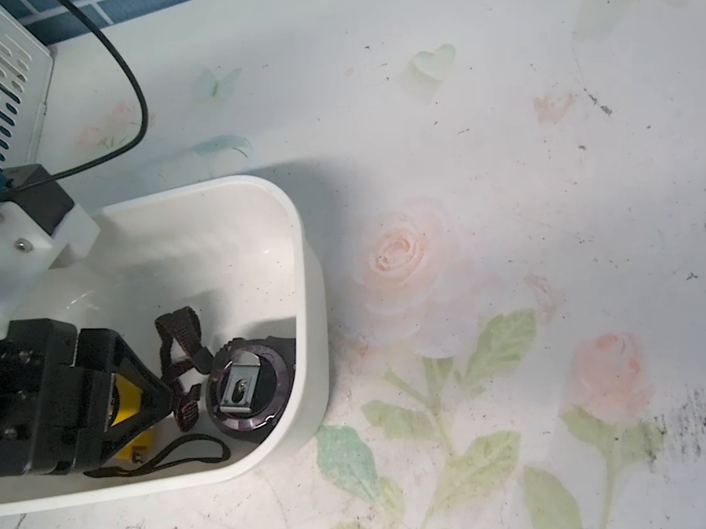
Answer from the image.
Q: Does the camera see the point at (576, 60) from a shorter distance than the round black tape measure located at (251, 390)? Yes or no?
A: no
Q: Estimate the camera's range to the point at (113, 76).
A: about 47.8 cm
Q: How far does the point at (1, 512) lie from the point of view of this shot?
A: about 24.7 cm
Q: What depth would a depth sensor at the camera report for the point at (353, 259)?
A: about 31.7 cm
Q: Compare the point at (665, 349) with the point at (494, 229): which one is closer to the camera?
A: the point at (665, 349)
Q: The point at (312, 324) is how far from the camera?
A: about 24.7 cm
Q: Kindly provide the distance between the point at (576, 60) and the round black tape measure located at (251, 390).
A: about 31.4 cm
